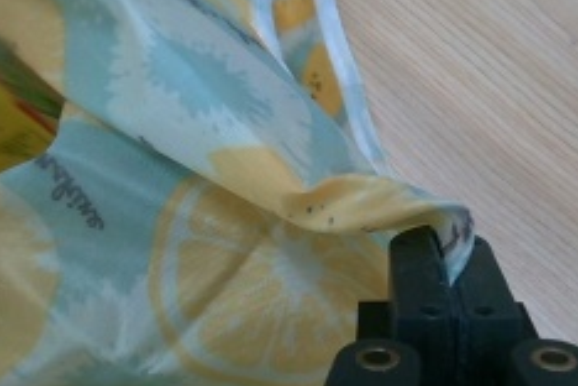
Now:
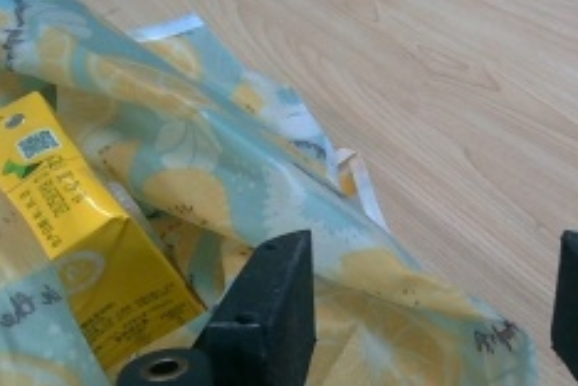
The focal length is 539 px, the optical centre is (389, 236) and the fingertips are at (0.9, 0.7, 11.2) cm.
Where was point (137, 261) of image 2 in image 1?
out of view
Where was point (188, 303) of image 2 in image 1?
[32, 132]
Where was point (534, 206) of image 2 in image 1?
[570, 16]
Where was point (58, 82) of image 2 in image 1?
out of view
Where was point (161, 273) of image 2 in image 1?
out of view
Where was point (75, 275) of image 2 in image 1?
out of view
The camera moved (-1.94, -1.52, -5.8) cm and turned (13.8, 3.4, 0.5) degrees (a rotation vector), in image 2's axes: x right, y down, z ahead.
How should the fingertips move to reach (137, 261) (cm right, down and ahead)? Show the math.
Same point in image 1: out of view, so can't triangulate
Depth ≈ 14.4 cm
Right of the camera = (x - centre x) × depth / focal length = (137 - 389) × 14.4 / 539 = -6.7 cm
Down from the camera = (y - centre y) × depth / focal length = (261 - 236) × 14.4 / 539 = 0.7 cm
From the fingertips = (right, down, depth) - fingertips = (-6.7, 0.7, 14.4) - (0.9, 0.7, 11.2) = (-7.6, 0.0, 3.2) cm
Would the fingertips close on that exact spot? no
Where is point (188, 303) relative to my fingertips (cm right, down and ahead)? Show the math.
Same point in image 1: (32, 132)
Lens distortion: small
Without the rotation = (32, 132) rotated by (-13.8, -3.4, -0.5) degrees = (-10, 265)
Parallax in x = -10 - 188 = -198 px
Pixels from centre = -10 - 389 = -399 px
Depth = (focal length × move right - pixels from centre × move ahead) / parallax = (539 × (-1.94) - (-399) × (-5.8)) / (-198) = (-1045.66 - 2314.2) / (-198) = -3359.86 / (-198) = 17.0 cm
Right of the camera = (x - centre x) × depth / focal length = (188 - 389) × 17.0 / 539 = -6.3 cm
Down from the camera = (y - centre y) × depth / focal length = (303 - 236) × 17.0 / 539 = 2.1 cm
From the fingertips = (right, down, depth) - fingertips = (-6.3, 2.1, 17.0) - (0.9, 0.7, 11.2) = (-7.2, 1.4, 5.8) cm
Would the fingertips close on that exact spot? no
